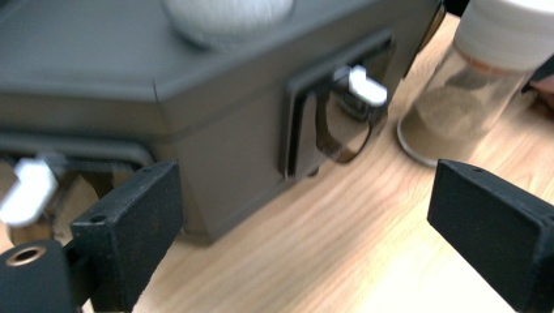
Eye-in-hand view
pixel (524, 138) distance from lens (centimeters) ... 30.5
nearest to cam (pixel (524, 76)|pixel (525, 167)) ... pixel (524, 76)
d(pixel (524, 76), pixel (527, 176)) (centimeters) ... 13.1
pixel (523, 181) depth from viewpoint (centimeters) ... 27.4
